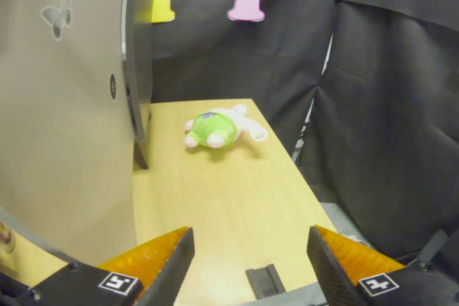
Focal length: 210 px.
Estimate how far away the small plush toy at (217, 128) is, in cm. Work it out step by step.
Actual span ~ 19.2 cm
Opposite edges: (187, 133), (255, 122)
Span in pixels = sqrt((255 - 187)**2 + (133 - 122)**2) = 69 px
Depth = focal length * actual span / span in pixels = 210 * 19.2 / 69 = 58.4 cm
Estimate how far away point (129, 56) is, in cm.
31.1
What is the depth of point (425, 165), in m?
0.60
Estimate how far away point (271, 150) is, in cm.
64.3
